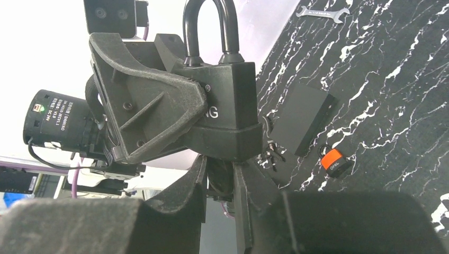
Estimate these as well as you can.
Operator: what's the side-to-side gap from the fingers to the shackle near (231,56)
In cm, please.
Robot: Roughly 0.5cm right for the shackle near (231,56).
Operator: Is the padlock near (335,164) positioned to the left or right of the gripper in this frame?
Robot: Right, no doubt.
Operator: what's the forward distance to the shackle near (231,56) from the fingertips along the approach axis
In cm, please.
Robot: 1.6cm.
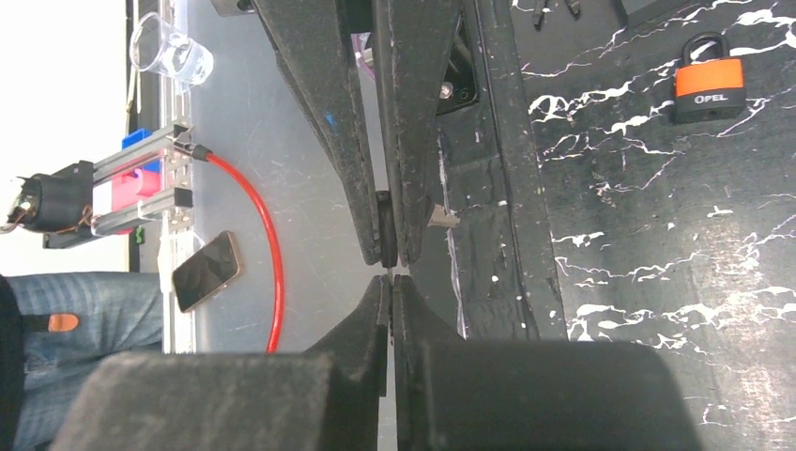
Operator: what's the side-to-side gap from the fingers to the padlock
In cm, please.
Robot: Roughly 25.1cm right for the padlock.
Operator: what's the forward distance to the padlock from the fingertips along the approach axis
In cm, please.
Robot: 21.0cm.
